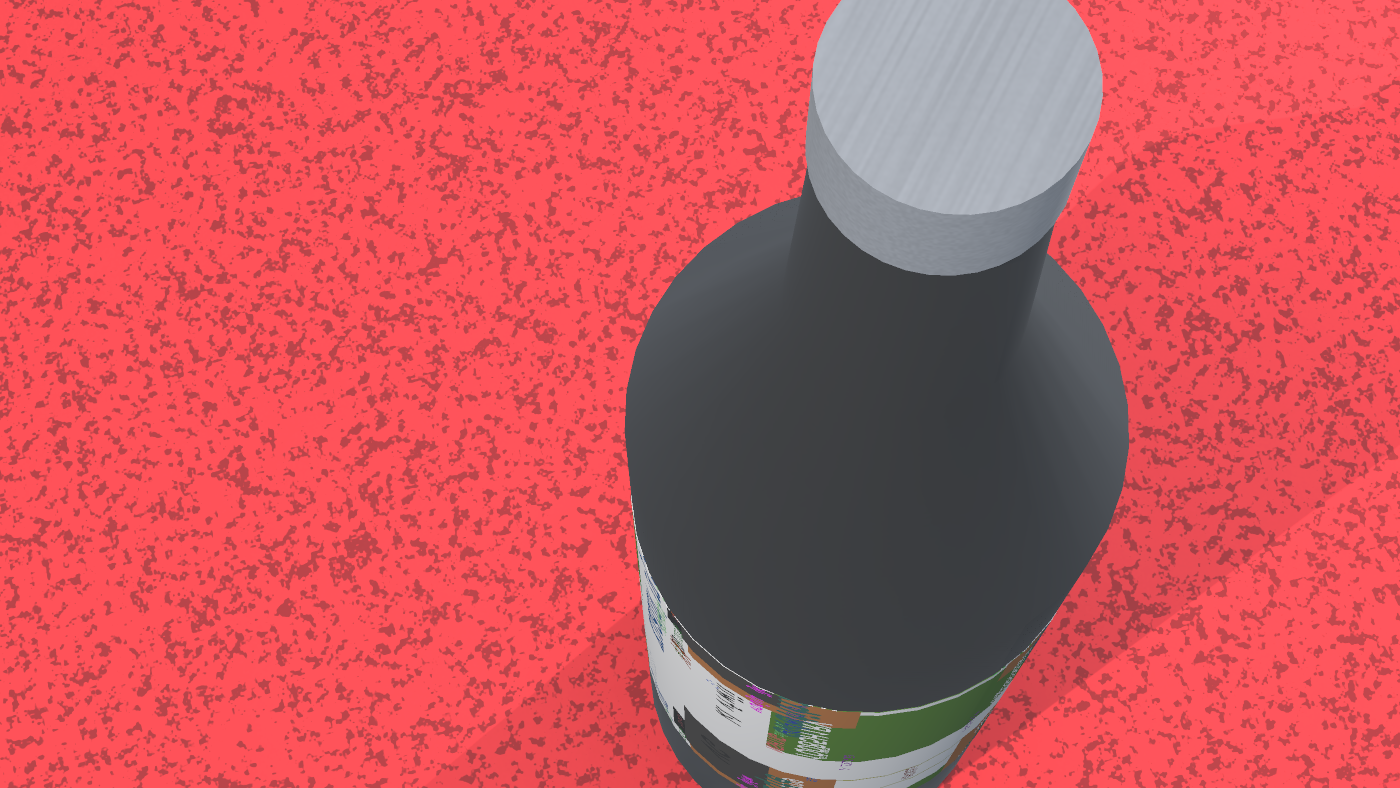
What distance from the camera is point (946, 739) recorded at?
1.383 ft

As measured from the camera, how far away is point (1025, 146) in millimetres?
236

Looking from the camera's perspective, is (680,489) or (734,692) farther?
(734,692)

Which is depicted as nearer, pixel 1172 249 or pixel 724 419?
pixel 724 419

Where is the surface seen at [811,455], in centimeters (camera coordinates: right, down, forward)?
(1.5, 0.8, 30.5)

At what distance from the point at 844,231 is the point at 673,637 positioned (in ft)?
0.508

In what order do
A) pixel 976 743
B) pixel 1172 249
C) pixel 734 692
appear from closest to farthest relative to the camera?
pixel 734 692 < pixel 976 743 < pixel 1172 249

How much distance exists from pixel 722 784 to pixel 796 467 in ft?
0.635

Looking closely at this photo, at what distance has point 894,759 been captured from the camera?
0.419 meters

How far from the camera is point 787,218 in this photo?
322mm

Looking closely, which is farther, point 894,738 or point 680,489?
point 894,738

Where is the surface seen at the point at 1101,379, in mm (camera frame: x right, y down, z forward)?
(58, -2, 333)

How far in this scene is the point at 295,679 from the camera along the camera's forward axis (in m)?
0.523

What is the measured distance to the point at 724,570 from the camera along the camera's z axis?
33.2 centimetres

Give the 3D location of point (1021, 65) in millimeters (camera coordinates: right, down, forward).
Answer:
(33, -34, 239)

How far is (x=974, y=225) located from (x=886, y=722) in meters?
0.160

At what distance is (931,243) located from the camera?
24.1 centimetres

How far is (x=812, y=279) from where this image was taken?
273 millimetres

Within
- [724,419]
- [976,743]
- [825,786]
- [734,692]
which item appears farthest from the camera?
[976,743]

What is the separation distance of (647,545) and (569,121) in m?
0.228

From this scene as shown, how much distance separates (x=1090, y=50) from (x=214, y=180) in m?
0.360

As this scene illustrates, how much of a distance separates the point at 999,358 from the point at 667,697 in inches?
7.53

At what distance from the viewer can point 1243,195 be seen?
1.838 feet
